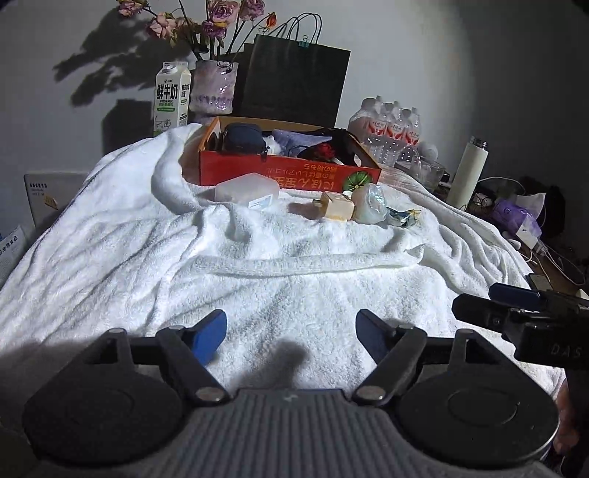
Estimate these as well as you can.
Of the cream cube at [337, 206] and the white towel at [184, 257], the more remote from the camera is the cream cube.
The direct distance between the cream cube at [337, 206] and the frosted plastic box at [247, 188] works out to 13.4 cm.
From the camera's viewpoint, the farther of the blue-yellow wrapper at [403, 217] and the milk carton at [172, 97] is the milk carton.
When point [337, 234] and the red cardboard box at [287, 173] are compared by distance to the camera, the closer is point [337, 234].
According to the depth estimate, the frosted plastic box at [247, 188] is 38.7 cm from the camera.
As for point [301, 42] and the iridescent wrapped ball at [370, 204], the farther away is point [301, 42].
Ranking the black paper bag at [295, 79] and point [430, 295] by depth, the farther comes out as the black paper bag at [295, 79].
